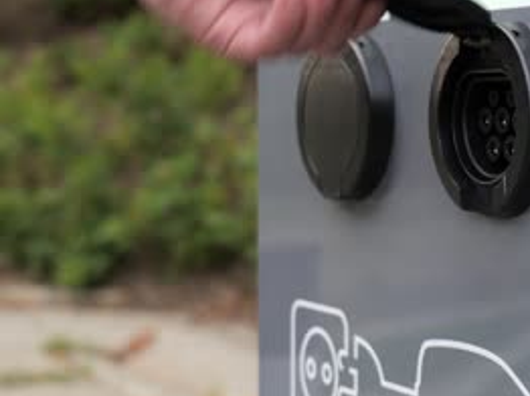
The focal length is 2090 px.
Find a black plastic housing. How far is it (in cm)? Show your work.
Position in the image: (470, 130)
Edge pixels: (492, 217), (496, 25)
Size in the image = sqrt((496 - 492)^2 + (217 - 25)^2) = 192 px
True size ≈ 10.0 cm
Distance from the camera = focal length * true size / size in the image = 2090 * 10.0 / 192 = 108.9 cm
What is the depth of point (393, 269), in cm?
119.4
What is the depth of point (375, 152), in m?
1.189
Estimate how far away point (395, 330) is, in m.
1.194
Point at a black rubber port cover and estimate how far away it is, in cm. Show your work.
Position in the image: (346, 120)
Edge pixels: (342, 199), (350, 41)
Size in the image = sqrt((350 - 342)^2 + (199 - 41)^2) = 158 px
True size ≈ 9.1 cm
Distance from the camera = focal length * true size / size in the image = 2090 * 9.1 / 158 = 120.4 cm
